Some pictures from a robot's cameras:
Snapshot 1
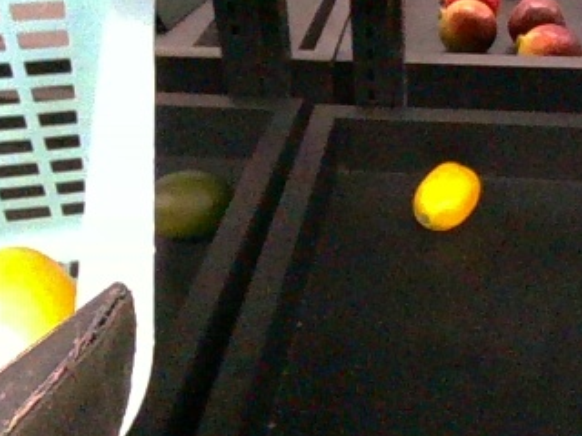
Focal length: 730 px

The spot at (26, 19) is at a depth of 35.5 centimeters.
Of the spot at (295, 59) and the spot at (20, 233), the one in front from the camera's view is the spot at (20, 233).
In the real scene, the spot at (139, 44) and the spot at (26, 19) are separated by 12.3 centimeters, point to point.
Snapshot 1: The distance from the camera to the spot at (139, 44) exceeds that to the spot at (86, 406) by 17.1 centimeters.
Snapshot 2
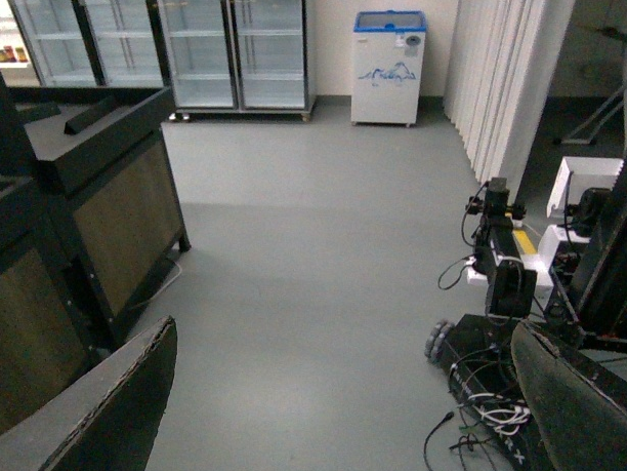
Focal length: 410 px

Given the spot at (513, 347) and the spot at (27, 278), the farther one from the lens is the spot at (27, 278).
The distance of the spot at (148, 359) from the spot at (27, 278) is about 102.9 centimeters.
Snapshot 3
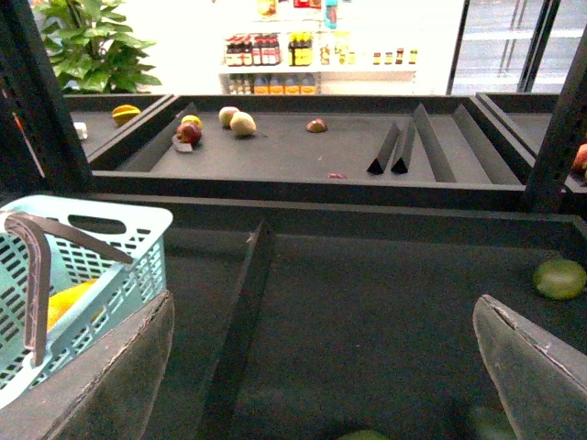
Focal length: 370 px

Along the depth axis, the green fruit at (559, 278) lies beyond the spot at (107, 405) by 54.5 centimeters.
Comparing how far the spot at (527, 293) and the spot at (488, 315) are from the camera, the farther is the spot at (527, 293).
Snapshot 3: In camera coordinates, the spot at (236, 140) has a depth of 133.2 centimeters.
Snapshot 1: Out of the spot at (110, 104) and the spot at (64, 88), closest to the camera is the spot at (110, 104).
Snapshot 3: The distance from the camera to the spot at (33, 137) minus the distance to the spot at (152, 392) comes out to 73.0 centimeters.
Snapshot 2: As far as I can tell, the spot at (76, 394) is 7.1 centimeters from the camera.
